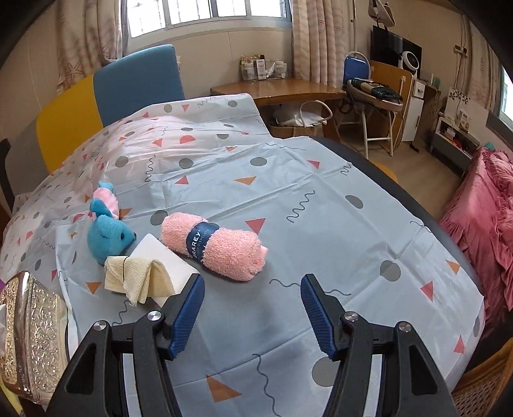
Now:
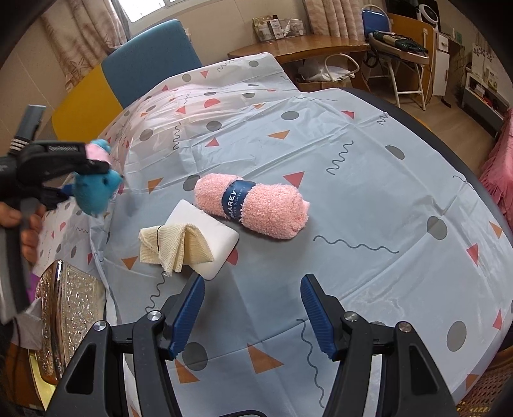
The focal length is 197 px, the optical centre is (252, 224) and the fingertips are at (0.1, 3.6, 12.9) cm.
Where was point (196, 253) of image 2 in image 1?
[159, 287]
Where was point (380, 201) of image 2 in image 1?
[335, 248]
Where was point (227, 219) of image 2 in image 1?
[190, 258]
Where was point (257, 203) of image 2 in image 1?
[218, 246]
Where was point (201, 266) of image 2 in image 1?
[163, 300]
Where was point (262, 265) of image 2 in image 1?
[220, 303]
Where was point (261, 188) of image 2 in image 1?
[224, 232]
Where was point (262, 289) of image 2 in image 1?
[220, 325]
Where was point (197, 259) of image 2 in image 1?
[159, 292]
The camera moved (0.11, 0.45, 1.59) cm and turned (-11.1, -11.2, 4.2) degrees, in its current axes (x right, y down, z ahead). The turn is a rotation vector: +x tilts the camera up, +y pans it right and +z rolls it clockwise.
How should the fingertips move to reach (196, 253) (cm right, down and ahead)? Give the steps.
Match in image 1: (159, 287)
Lens distortion: too large to triangulate
Depth ≈ 17.8 cm
Right of the camera ≈ -5.2 cm
Down from the camera ≈ 2.7 cm
Offset = (right, down, depth) - fingertips = (-5.2, 2.7, 17.8) - (0.1, 3.6, 12.9) = (-5.3, -0.9, 4.9) cm
Between the fingers? no
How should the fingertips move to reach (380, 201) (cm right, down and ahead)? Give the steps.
Match in image 1: (335, 248)
Lens distortion: too large to triangulate
Depth ≈ 18.3 cm
Right of the camera ≈ 14.1 cm
Down from the camera ≈ -2.5 cm
Offset = (right, down, depth) - fingertips = (14.1, -2.5, 18.3) - (0.1, 3.6, 12.9) = (14.0, -6.1, 5.4) cm
Between the fingers? no
